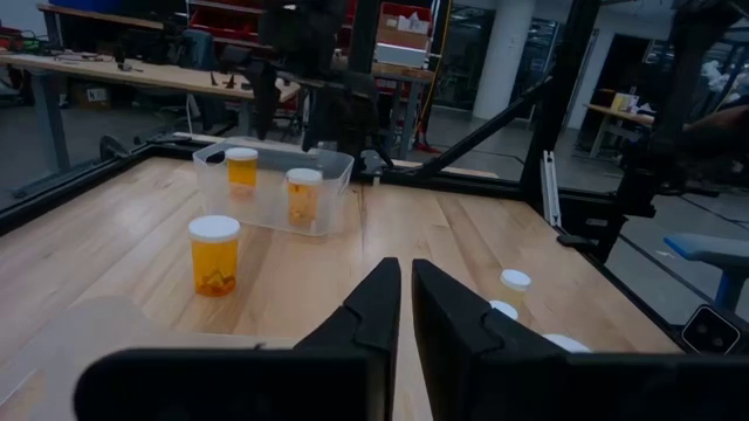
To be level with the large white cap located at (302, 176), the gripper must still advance 0.396 meters.
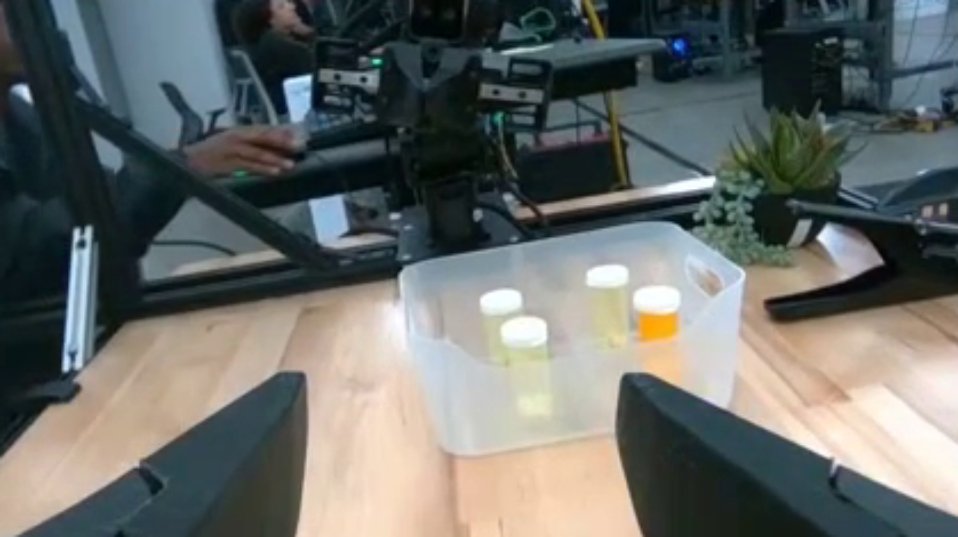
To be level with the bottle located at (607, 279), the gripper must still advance 0.357 meters.
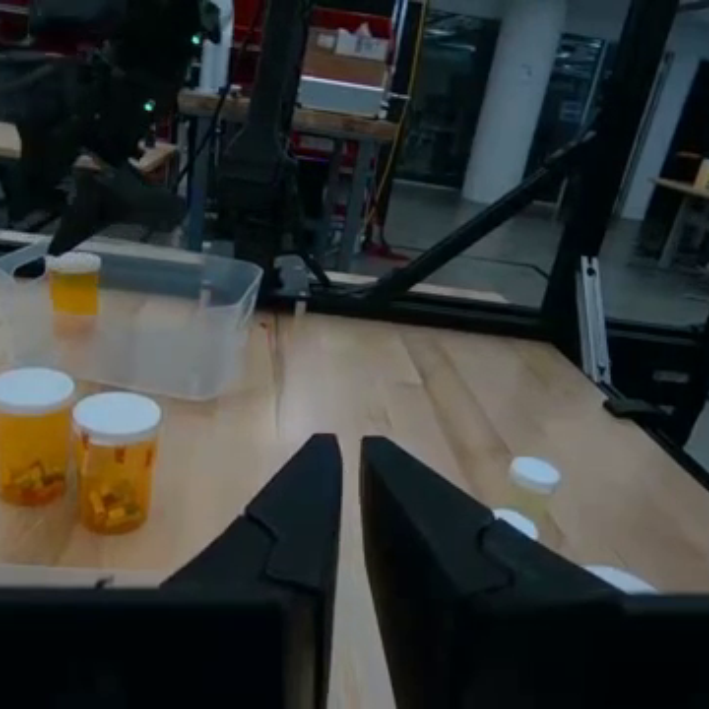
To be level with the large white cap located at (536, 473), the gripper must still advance 0.220 meters.
